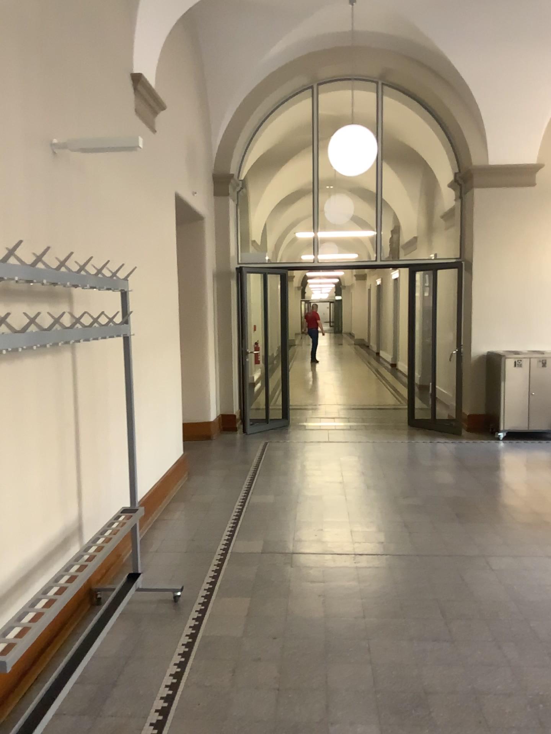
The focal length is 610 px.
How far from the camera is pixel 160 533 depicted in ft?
13.9

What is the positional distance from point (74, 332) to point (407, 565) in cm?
242

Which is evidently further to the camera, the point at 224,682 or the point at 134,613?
the point at 134,613

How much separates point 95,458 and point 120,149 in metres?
1.71

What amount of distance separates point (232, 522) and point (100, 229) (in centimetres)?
226

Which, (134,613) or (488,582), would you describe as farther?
(488,582)

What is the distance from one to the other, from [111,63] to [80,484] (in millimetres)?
2559

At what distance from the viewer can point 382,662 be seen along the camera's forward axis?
2686 mm

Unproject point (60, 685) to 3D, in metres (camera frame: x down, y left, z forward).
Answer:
(1.29, 0.85, 2.40)

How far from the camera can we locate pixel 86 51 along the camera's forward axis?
3338 mm

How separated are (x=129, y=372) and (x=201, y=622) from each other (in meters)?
1.55

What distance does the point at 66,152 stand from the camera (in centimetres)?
299

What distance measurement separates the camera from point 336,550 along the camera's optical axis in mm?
3920

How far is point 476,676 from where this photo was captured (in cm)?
257

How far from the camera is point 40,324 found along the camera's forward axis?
2.54 metres

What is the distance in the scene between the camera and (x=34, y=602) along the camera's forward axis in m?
2.15

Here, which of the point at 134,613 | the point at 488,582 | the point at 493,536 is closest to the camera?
the point at 134,613

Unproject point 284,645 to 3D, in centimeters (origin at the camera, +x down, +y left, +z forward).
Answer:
(134, -5, 284)

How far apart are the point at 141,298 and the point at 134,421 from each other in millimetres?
909

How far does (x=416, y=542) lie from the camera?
4.02 meters

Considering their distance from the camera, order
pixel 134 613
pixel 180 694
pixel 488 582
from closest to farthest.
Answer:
pixel 180 694, pixel 134 613, pixel 488 582

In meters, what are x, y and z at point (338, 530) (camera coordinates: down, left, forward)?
(1.21, -0.45, 4.26)

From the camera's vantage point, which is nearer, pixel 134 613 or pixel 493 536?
pixel 134 613
